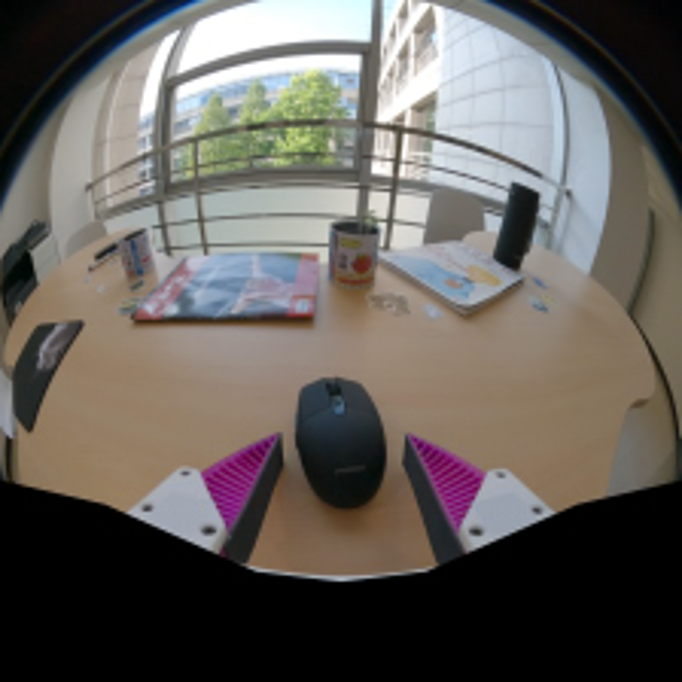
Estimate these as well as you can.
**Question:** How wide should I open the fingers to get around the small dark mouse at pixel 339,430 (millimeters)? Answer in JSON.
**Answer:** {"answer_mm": 61}

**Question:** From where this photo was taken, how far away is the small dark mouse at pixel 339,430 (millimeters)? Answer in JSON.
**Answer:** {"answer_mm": 172}

